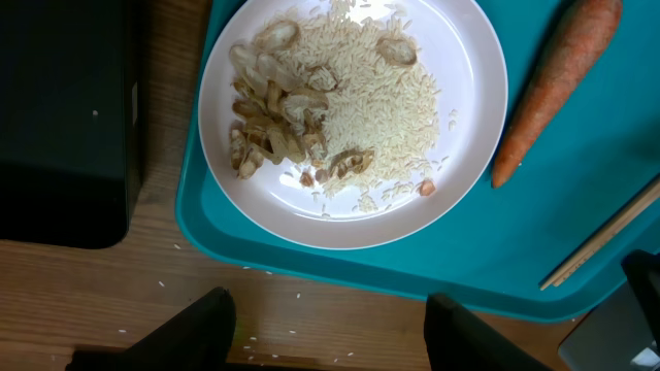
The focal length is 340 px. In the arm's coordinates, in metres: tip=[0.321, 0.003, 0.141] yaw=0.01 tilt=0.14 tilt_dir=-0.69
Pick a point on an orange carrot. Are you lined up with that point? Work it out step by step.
Orange carrot: pixel (581, 39)
Going straight down, the gripper lands at: (308, 136)
Error right in the picture ≈ 0.152 m
Error up in the picture ≈ 0.053 m
Picture right, in the arm's axes = (cos(yaw), sin(yaw)) = (cos(0.01), sin(0.01)) = (1.000, 0.010)
Picture up, in the arm's axes = (-sin(yaw), cos(yaw)) = (-0.010, 1.000)
Move = error right · picture right + error up · picture up = 0.152 · (1.000, 0.010) + 0.053 · (-0.010, 1.000) = (0.151, 0.055) m
Goal = tip + move = (0.321, 0.003) + (0.151, 0.055) = (0.472, 0.058) m
Distance to move = √(0.151² + 0.055²) = 0.161 m
Lined up (within 0.02 m)? 0.161 ≥ 0.02, so no
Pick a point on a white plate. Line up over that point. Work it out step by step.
White plate: pixel (461, 56)
Going straight down, the gripper lands at: (308, 136)
Error right in the picture ≈ 0.093 m
Error up in the picture ≈ 0.042 m
Picture right, in the arm's axes = (cos(yaw), sin(yaw)) = (cos(0.01), sin(0.01)) = (1.000, 0.010)
Picture up, in the arm's axes = (-sin(yaw), cos(yaw)) = (-0.010, 1.000)
Move = error right · picture right + error up · picture up = 0.093 · (1.000, 0.010) + 0.042 · (-0.010, 1.000) = (0.093, 0.043) m
Goal = tip + move = (0.321, 0.003) + (0.093, 0.043) = (0.414, 0.046) m
Distance to move = √(0.093² + 0.043²) = 0.102 m
Lined up before the move (within 0.02 m)? 0.102 ≥ 0.02, so no
